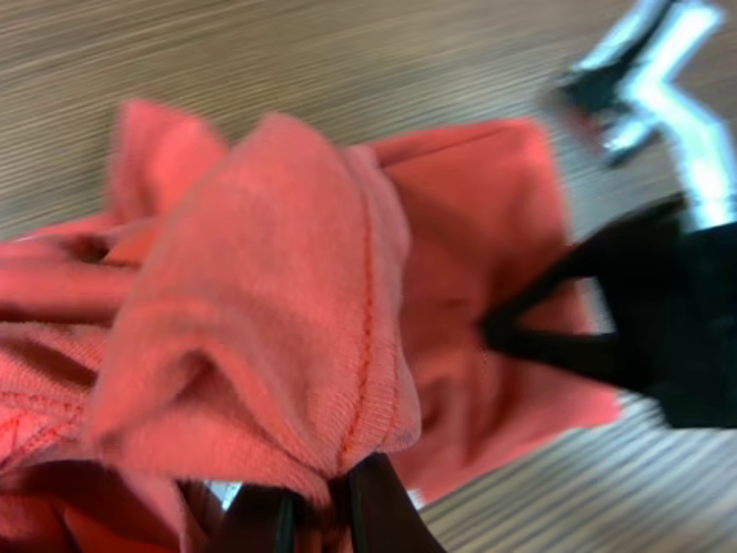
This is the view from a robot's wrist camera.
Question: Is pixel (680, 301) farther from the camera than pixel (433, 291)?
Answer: no

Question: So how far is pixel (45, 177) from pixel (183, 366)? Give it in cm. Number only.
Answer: 16

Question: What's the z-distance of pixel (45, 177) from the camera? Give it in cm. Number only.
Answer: 19

